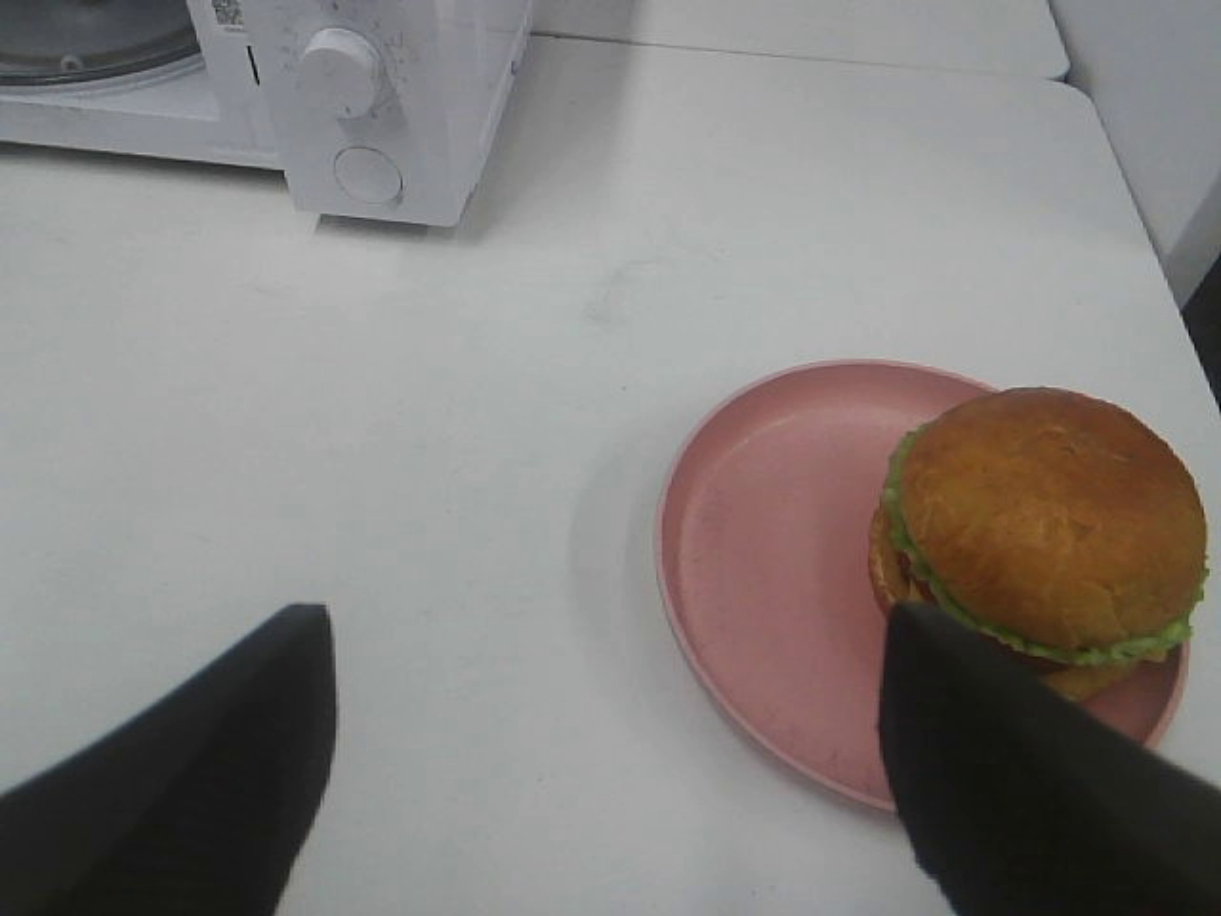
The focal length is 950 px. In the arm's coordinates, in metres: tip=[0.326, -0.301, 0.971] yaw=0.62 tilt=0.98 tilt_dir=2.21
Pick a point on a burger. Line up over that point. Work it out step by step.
Burger: pixel (1052, 508)
Spot straight below the gripper: below the image
Error right in the image ≈ 0.141 m
Error up in the image ≈ 0.108 m
Image right, in the arm's axes = (cos(yaw), sin(yaw)) = (cos(0.62), sin(0.62)) = (0.814, 0.581)
Image up, in the arm's axes = (-sin(yaw), cos(yaw)) = (-0.581, 0.814)
Move = error right · image right + error up · image up = 0.141 · (0.814, 0.581) + 0.108 · (-0.581, 0.814) = (0.052, 0.170) m
Target = tip + move = (0.326, -0.301) + (0.052, 0.170) = (0.378, -0.131) m
Distance to move = √(0.052² + 0.170²) = 0.178 m
Already lined up (within 0.02 m)? 0.178 ≥ 0.02, so no
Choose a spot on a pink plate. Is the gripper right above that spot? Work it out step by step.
Pink plate: pixel (765, 556)
Spot straight below the gripper: below the image
Error right in the image ≈ 0.066 m
Error up in the image ≈ 0.139 m
Image right, in the arm's axes = (cos(yaw), sin(yaw)) = (cos(0.62), sin(0.62)) = (0.814, 0.581)
Image up, in the arm's axes = (-sin(yaw), cos(yaw)) = (-0.581, 0.814)
Move = error right · image right + error up · image up = 0.066 · (0.814, 0.581) + 0.139 · (-0.581, 0.814) = (-0.027, 0.151) m
Target = tip + move = (0.326, -0.301) + (-0.027, 0.151) = (0.299, -0.150) m
Distance to move = √((-0.027)² + 0.151²) = 0.153 m
Lined up (within 0.02 m)? 0.153 ≥ 0.02, so no
